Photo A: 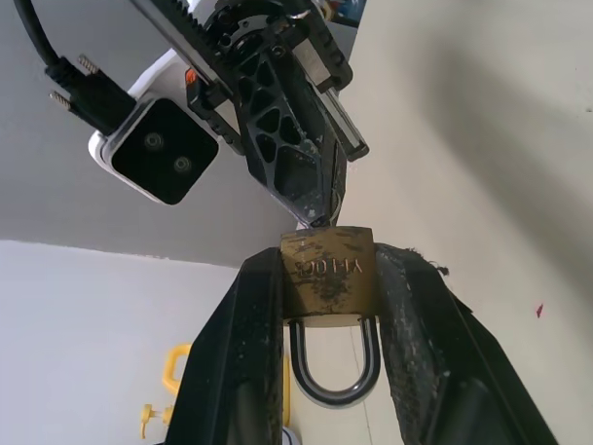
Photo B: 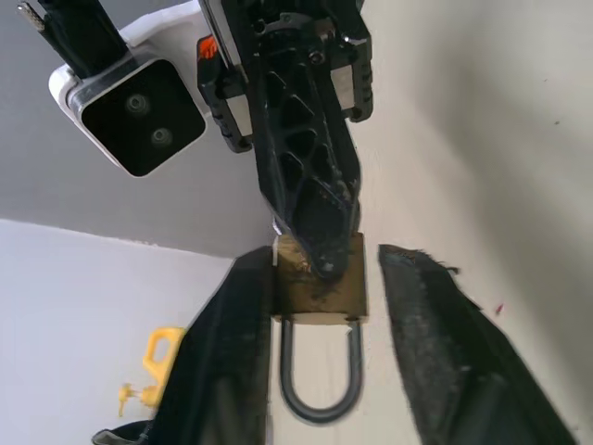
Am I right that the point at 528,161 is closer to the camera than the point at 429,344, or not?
no
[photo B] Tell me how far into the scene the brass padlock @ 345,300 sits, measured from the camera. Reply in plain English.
That's 94 millimeters.
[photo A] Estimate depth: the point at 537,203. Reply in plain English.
The camera is 200 millimeters from the point at 537,203.
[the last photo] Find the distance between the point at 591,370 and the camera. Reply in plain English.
143 millimeters, roughly.
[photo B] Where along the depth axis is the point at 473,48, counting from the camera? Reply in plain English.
Close to 262 millimeters.
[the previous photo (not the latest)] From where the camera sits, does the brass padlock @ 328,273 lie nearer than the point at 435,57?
yes
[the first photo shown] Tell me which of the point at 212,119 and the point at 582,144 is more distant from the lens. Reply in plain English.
The point at 582,144.
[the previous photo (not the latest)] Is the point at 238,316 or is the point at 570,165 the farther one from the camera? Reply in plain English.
The point at 570,165 is further away.
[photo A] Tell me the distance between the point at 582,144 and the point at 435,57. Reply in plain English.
Estimated: 183 millimeters.
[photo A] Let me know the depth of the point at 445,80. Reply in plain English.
307 millimeters or so.
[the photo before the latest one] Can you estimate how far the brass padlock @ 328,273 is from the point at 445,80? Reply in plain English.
~276 millimeters
